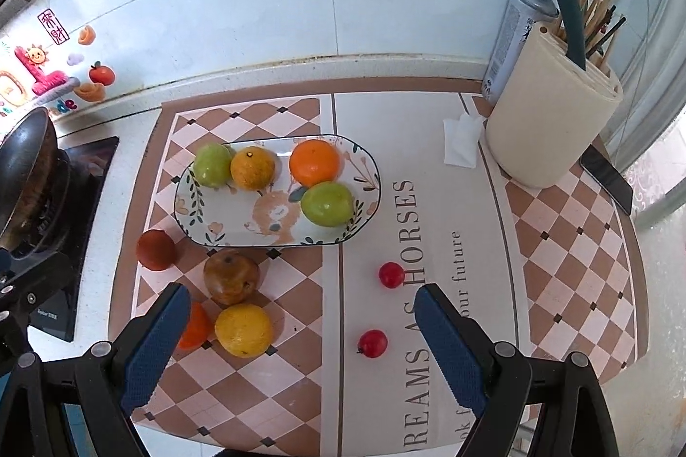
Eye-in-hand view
Q: If you stood beside the camera facing the same way as the lens, which side is the oval patterned plate at pixel (226,216) on, left or right?
1. right 2. left
A: 2
Q: Leave the leftmost of the two items and take the other. Which one gets taken, the brownish fruit at pixel (231,275) or the small red fruit at pixel (372,343)?
1. the small red fruit 2. the brownish fruit
A: 1
Q: Would turning the camera right swing it toward or away from the brownish fruit at pixel (231,275)?
1. toward 2. away from
A: 2
